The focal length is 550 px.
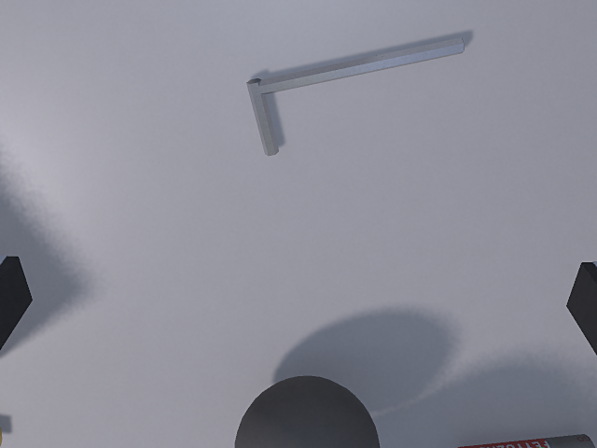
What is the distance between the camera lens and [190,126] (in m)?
0.198

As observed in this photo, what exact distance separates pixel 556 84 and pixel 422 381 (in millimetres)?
156

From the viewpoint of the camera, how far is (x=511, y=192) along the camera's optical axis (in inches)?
8.57

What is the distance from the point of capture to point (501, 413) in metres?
0.293

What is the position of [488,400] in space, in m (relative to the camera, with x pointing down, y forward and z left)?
(0.093, 0.287, -0.100)

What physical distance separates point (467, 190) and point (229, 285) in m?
0.108

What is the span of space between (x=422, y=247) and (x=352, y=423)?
80 mm

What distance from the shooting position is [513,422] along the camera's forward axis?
0.298 metres

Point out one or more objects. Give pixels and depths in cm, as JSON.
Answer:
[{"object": "hex key", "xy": [334, 74], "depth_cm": 18.4}]

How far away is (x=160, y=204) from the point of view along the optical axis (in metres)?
0.215

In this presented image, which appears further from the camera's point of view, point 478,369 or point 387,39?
point 478,369

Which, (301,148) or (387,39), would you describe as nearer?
(387,39)

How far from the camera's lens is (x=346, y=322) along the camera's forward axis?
0.253 metres

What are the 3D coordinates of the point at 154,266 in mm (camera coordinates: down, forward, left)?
(18, 232, 61)

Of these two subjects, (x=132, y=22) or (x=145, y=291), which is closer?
(x=132, y=22)

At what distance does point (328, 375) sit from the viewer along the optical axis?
0.272 metres

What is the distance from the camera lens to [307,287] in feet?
0.791

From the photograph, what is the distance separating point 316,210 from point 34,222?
0.370 ft
